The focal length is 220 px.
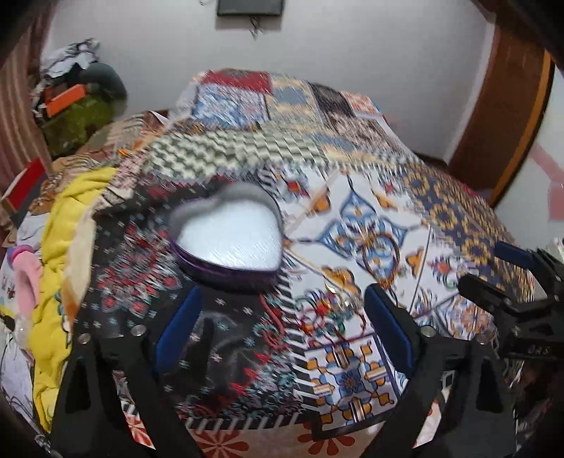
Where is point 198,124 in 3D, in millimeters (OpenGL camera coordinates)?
(-200, 243, -447)

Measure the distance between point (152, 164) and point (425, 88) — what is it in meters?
2.01

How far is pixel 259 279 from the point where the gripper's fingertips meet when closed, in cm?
3.0

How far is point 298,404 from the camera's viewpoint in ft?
0.35

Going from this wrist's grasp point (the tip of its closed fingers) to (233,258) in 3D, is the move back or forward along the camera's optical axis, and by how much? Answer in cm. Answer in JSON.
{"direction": "forward", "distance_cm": 3.0}

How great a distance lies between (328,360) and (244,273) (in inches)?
3.51

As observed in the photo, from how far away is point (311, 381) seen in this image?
0.12 m

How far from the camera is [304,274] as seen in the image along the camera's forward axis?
188 millimetres

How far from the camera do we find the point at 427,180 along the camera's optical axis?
0.27m

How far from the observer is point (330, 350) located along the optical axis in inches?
5.49

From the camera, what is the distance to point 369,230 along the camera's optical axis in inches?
9.11

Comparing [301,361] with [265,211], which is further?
[265,211]

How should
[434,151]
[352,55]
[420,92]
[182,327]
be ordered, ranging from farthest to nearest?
[434,151]
[420,92]
[352,55]
[182,327]

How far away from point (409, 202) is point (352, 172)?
0.09 metres

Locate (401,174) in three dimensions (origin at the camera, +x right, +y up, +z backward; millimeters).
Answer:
(184, 82, -294)

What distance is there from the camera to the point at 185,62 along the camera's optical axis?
1015 mm

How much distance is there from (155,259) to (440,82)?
2.19 metres

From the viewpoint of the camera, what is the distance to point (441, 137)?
1.61m

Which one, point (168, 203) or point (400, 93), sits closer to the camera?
point (168, 203)

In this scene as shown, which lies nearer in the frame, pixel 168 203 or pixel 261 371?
pixel 261 371

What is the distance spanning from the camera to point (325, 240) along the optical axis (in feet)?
0.71

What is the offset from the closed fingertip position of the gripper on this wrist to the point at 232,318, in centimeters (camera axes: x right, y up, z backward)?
(-3.7, -3.3, -1.6)

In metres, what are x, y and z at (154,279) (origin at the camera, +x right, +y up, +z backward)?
(-0.106, -0.044, -0.153)

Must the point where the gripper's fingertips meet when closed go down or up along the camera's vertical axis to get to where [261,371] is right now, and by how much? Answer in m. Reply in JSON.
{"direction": "down", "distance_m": 0.062}

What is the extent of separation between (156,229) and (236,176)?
0.369ft

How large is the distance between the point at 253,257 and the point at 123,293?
116mm

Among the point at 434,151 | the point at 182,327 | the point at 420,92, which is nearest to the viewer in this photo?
the point at 182,327
